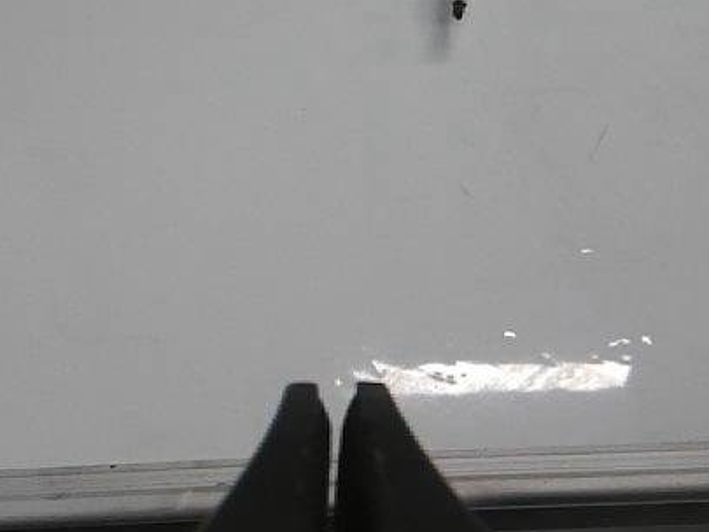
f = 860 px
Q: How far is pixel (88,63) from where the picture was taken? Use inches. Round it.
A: Approximately 14 inches.
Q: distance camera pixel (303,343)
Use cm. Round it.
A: Approximately 34 centimeters.
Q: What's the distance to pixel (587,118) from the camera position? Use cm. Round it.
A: Approximately 37 centimeters.
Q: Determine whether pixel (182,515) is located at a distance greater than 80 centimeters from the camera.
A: No.
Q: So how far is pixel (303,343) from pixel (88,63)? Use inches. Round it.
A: Approximately 6 inches.
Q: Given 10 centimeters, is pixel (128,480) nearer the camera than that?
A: No.
